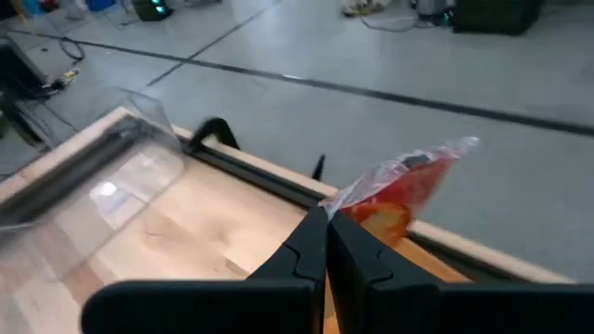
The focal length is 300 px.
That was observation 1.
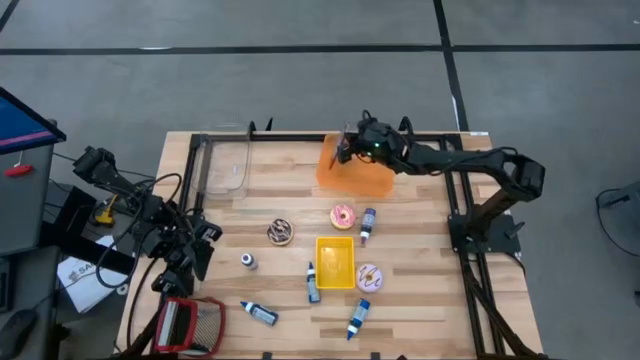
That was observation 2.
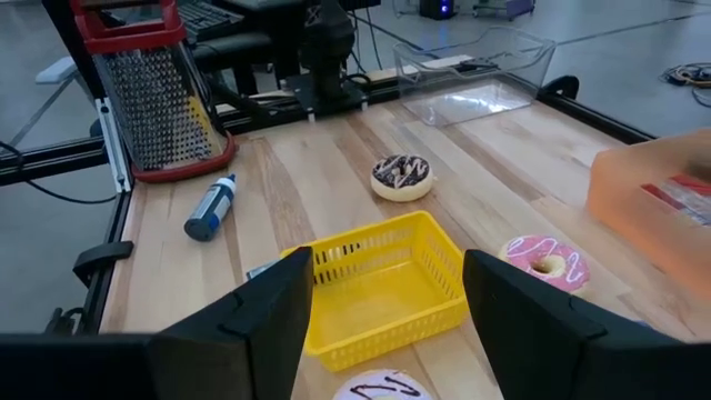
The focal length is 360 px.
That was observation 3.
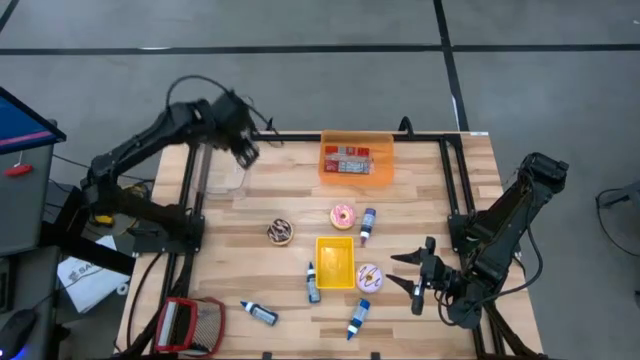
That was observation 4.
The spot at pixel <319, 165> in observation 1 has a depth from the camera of 1.56 m.
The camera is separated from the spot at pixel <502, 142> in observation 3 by 0.58 m.
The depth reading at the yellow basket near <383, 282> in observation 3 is 0.37 m.
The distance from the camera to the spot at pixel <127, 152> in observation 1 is 0.53 m.
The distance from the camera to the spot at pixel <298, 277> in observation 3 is 0.09 m.
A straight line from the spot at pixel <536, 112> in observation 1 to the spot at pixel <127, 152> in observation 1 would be 1.90 m long.
